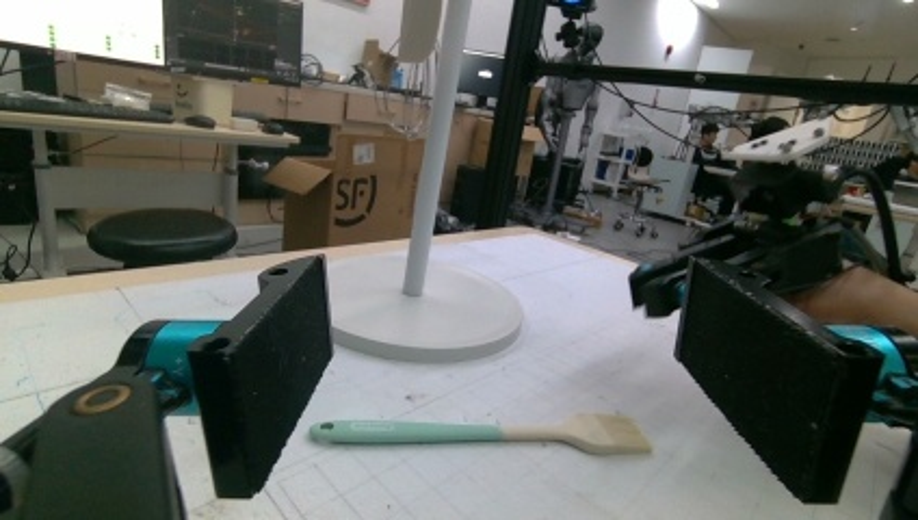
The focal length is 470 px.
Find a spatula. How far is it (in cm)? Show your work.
Pixel: (600, 434)
Opposite edges: (310, 434), (641, 434)
Size in the image = 641 - 310 = 331 px
Actual size ≈ 20.0 cm
Depth = focal length · actual size / size in the image = 470 · 20.0 / 331 = 28.4 cm
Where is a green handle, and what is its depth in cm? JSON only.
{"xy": [356, 432], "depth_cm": 25.7}
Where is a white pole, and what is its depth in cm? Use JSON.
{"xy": [440, 113], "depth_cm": 38.9}
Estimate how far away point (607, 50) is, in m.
4.623
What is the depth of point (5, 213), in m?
2.010
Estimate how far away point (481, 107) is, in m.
3.676
